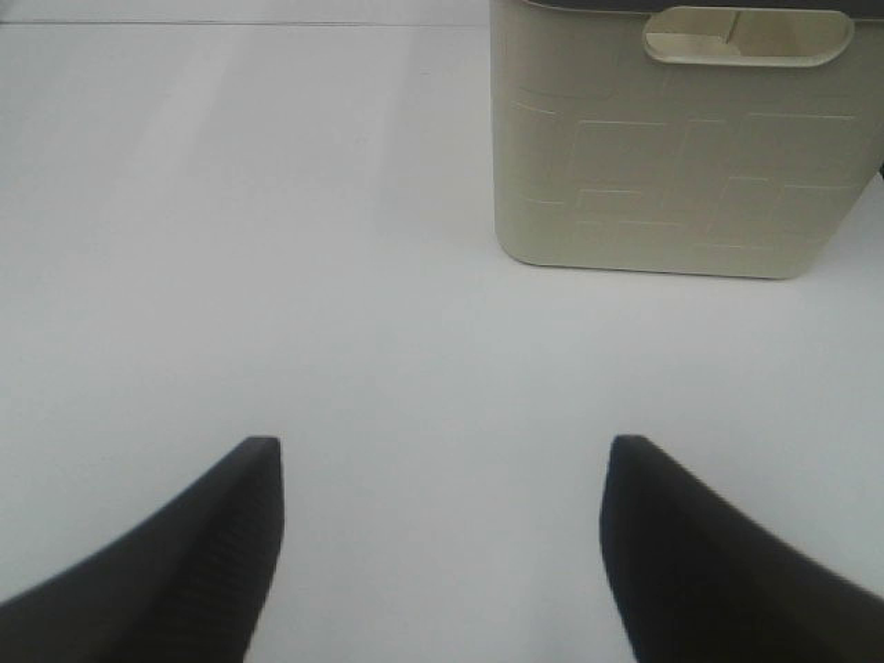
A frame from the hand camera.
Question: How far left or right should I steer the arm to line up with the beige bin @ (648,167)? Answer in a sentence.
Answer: Seen from the wrist camera, the beige bin is offset from the fingertips by 12 cm right.

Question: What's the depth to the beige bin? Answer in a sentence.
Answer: The depth of the beige bin is 39 cm.

